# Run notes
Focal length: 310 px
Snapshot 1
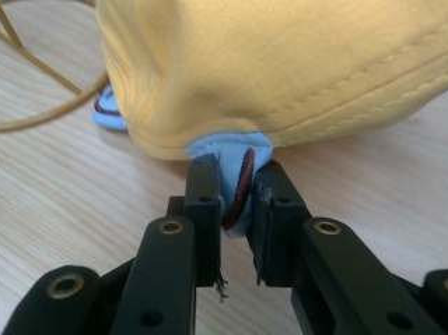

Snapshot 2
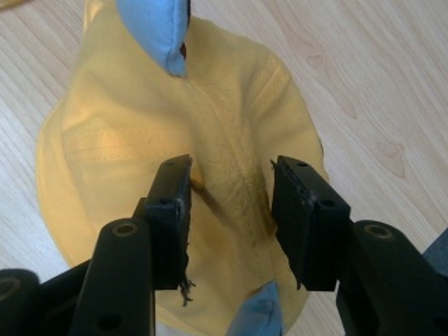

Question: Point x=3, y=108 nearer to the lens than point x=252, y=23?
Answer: yes

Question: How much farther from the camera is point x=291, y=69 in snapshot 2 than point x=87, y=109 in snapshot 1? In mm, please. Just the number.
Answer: 49

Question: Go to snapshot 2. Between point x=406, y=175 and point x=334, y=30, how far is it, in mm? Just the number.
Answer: 140

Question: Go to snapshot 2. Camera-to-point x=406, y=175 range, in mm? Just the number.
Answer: 276

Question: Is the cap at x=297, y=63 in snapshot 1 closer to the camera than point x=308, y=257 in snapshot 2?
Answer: no

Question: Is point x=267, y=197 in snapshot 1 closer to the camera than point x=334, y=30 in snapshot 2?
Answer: yes

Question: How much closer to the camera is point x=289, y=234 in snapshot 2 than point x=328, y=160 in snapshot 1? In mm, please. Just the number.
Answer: 106

